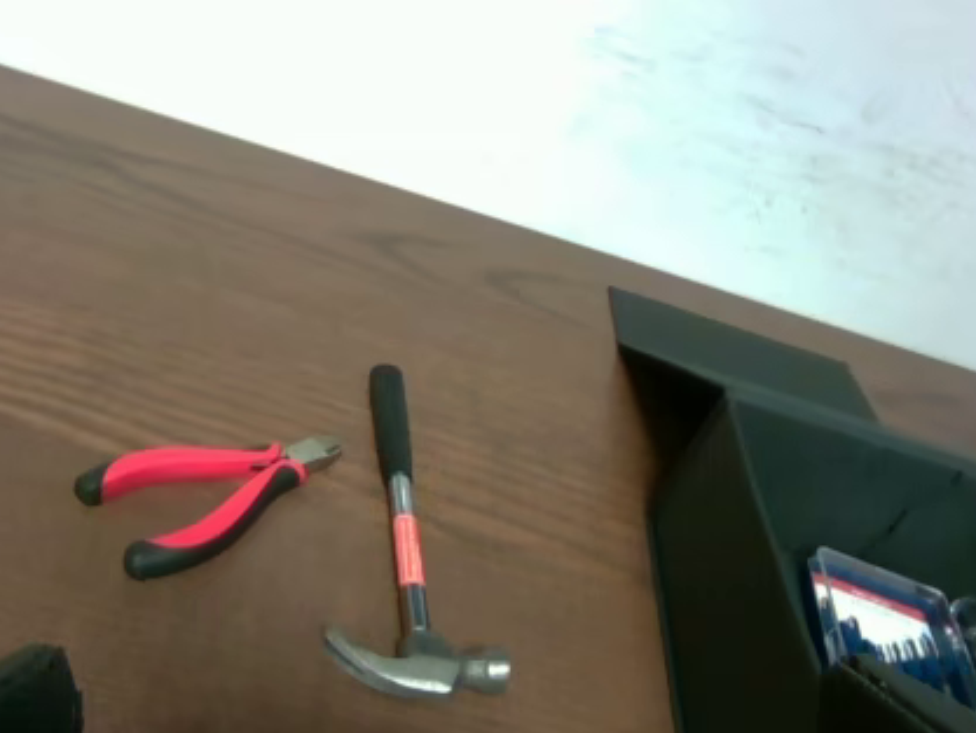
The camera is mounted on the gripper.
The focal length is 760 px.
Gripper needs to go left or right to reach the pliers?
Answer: left
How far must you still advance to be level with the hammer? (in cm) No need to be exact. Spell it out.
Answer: thirteen centimetres
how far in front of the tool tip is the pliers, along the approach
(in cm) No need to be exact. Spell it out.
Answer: twenty-one centimetres
